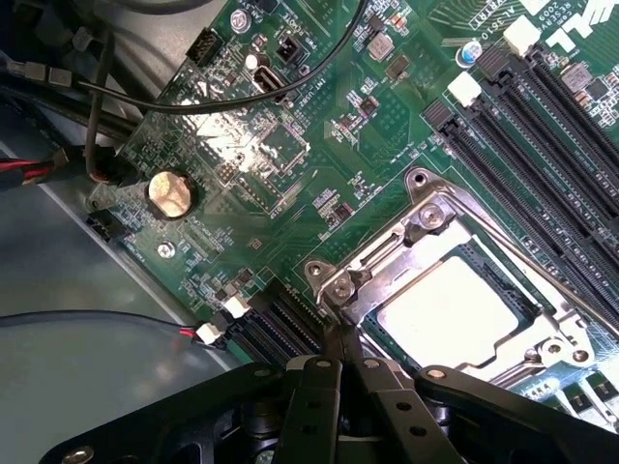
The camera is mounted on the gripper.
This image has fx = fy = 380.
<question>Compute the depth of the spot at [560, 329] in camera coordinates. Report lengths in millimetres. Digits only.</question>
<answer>147</answer>
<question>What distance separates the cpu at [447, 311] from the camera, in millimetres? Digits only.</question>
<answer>149</answer>
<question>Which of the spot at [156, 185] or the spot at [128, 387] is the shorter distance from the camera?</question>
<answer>spot at [128, 387]</answer>
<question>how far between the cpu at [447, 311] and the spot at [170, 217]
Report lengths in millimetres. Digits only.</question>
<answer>123</answer>
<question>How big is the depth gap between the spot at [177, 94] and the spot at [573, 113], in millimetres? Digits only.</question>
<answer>30</answer>
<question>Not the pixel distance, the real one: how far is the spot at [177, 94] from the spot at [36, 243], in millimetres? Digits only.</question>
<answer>83</answer>
